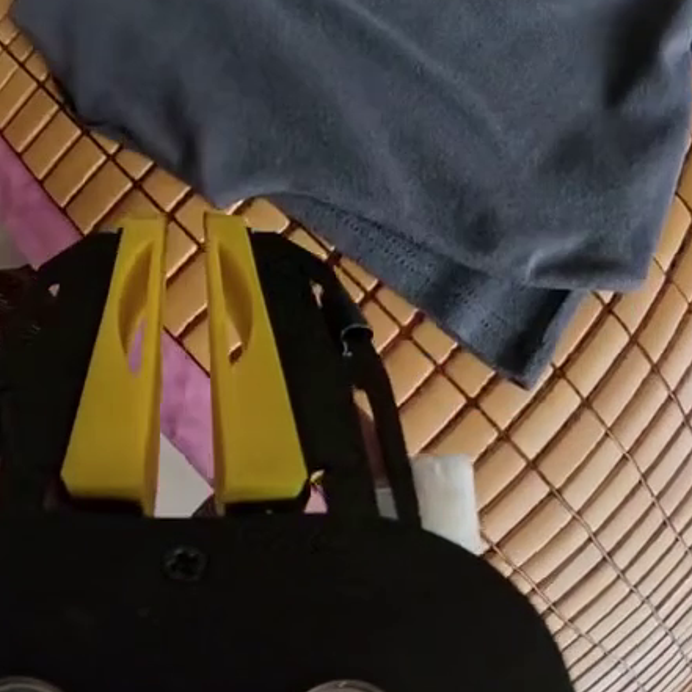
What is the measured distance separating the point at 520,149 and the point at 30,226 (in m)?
0.278

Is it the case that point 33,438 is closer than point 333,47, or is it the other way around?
point 33,438

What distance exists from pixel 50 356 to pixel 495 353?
0.644 ft

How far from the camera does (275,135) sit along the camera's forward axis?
0.649 ft

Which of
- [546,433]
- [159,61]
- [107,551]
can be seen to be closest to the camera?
[107,551]

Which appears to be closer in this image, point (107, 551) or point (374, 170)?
point (107, 551)

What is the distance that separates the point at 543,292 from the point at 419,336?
66 mm

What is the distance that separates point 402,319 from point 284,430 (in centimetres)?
15.2

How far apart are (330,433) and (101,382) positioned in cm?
4.0

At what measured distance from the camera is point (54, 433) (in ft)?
0.195

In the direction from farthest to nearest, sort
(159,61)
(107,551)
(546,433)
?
(546,433), (159,61), (107,551)

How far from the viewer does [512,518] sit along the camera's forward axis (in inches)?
9.31

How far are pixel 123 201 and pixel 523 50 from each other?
0.236 m

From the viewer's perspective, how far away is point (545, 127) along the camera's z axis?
209 mm

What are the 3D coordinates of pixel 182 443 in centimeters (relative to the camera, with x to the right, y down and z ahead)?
(-8.2, 5.5, 22.4)

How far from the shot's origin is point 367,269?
21.1 cm

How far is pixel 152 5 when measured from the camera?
0.178 metres

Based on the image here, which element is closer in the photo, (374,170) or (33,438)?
(33,438)

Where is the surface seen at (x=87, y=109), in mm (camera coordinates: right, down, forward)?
(-138, -127, 184)

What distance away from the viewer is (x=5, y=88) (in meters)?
0.178

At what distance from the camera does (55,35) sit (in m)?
0.173

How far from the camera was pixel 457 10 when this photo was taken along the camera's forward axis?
19.7 centimetres

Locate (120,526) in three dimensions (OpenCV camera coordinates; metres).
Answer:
(-0.026, 0.025, 0.050)
